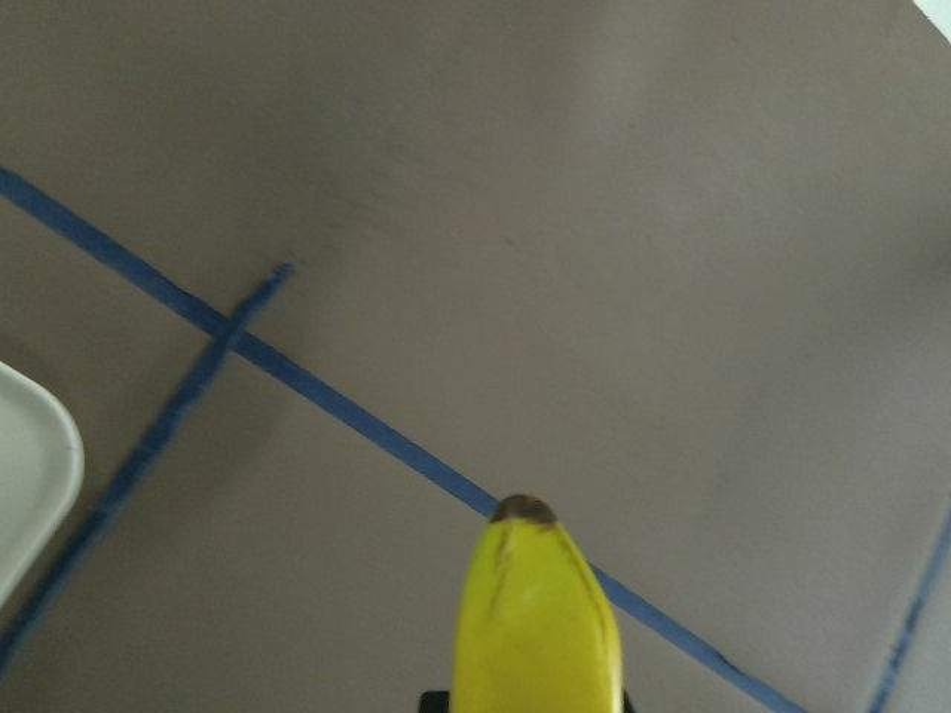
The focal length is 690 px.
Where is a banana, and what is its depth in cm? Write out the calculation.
Location: (537, 646)
Endpoints: (461, 603), (608, 603)
Size in pixels = 608 - 461 = 147 px
True size ≈ 2.9 cm
Distance from the camera = focal length * true size / size in pixels = 690 * 2.9 / 147 = 13.6 cm
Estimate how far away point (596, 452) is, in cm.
34.3
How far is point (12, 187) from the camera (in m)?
0.26
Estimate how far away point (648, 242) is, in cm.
35.4
